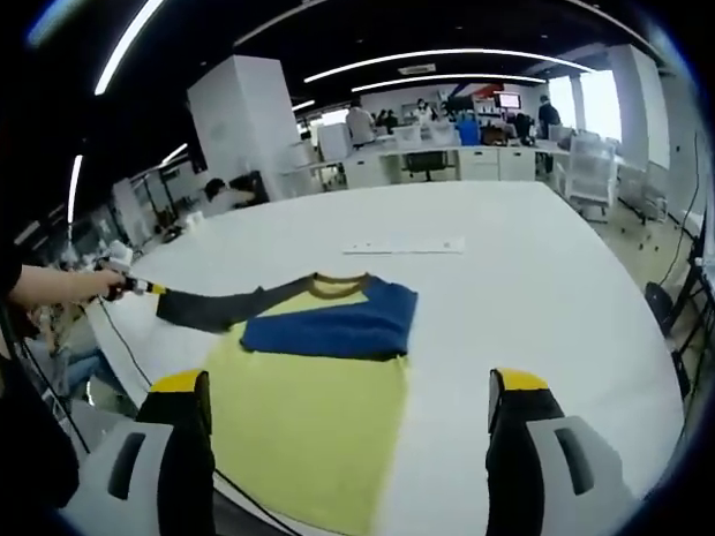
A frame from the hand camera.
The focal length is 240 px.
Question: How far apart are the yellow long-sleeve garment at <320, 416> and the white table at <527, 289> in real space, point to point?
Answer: About 0.398 m, straight-line.

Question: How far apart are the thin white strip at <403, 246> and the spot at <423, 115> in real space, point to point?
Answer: About 5.758 m, straight-line.

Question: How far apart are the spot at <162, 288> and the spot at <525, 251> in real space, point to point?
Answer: About 0.898 m, straight-line.

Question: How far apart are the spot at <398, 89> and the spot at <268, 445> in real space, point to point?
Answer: About 7.082 m, straight-line.

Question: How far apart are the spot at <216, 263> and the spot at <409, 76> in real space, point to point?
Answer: About 6.489 m, straight-line.

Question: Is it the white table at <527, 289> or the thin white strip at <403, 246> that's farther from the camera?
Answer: The thin white strip, it's more distant.

